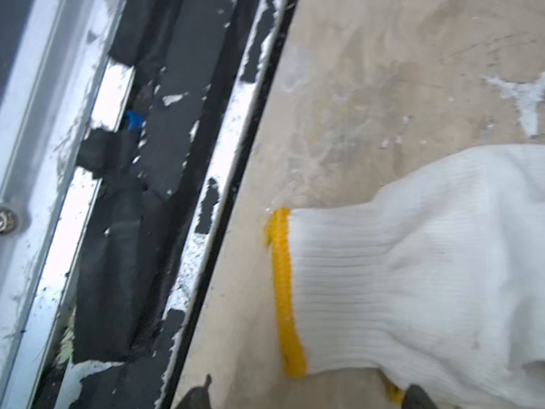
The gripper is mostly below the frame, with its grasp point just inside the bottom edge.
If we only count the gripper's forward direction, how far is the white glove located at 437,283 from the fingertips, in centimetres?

6.3

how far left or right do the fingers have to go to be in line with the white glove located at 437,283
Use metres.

0.059 right

